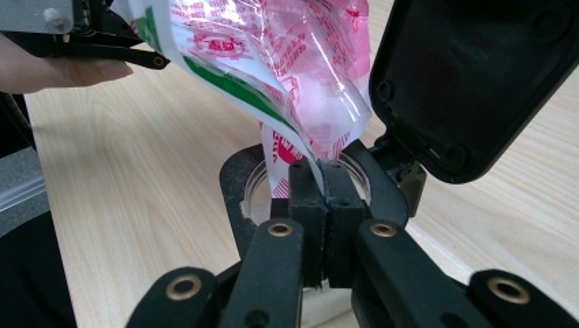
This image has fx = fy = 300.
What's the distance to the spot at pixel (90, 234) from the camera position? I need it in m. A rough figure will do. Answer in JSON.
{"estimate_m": 0.23}
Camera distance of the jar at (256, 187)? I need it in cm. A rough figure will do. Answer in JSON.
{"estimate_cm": 15}
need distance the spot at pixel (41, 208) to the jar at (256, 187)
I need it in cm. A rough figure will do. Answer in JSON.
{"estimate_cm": 132}
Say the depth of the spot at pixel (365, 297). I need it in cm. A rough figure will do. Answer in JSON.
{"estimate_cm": 7}
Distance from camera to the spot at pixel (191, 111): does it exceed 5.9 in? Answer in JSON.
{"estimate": true}
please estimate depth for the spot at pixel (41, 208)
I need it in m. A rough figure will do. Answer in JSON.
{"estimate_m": 1.09}
